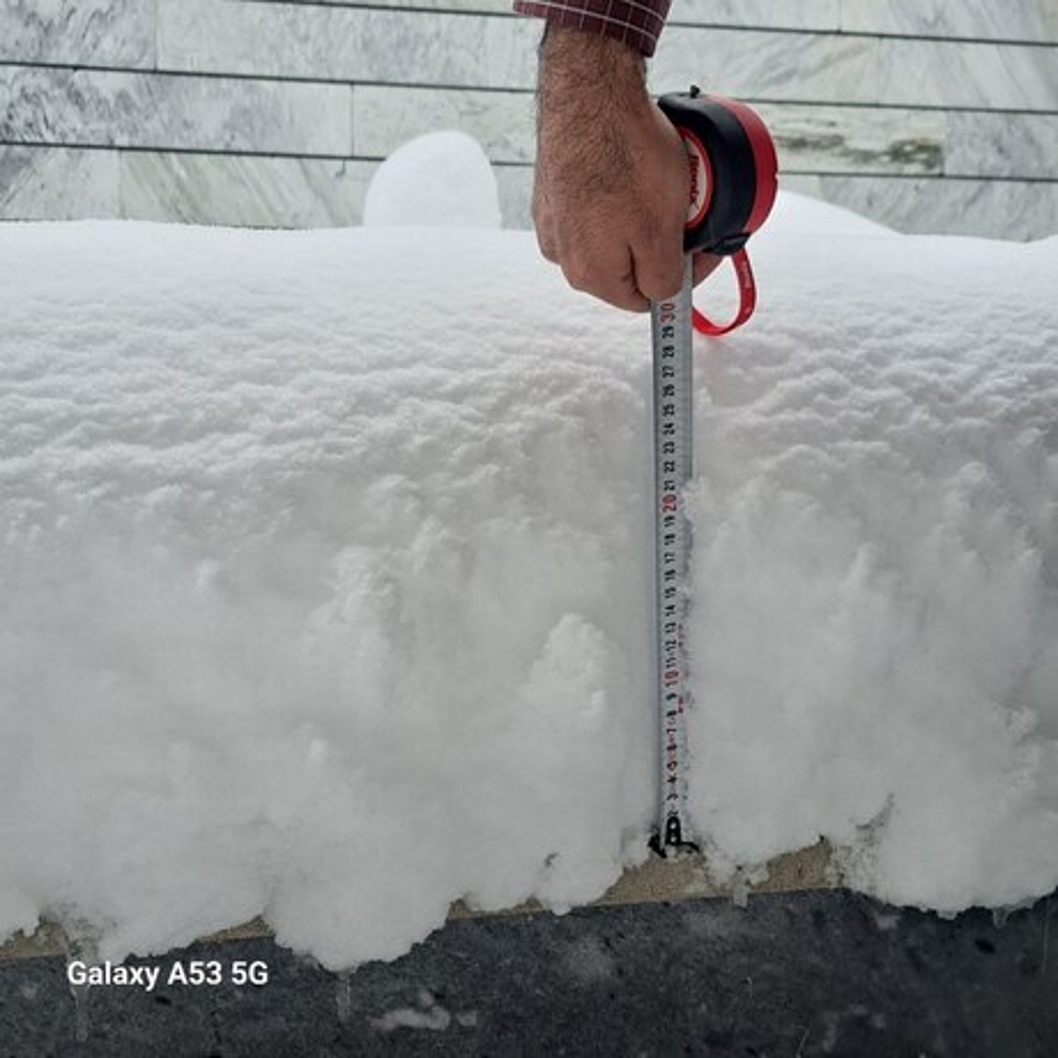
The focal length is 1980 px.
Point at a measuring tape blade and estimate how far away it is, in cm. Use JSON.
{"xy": [670, 550], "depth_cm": 108.5}
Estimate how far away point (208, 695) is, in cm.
102.5
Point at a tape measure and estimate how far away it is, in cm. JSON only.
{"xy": [672, 323], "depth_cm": 109.3}
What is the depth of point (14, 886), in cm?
102.1
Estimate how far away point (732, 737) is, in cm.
109.9
